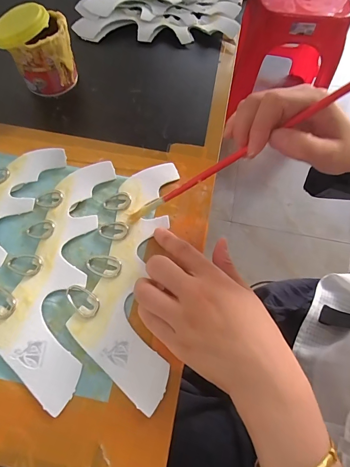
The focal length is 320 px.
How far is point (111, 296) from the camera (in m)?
0.293
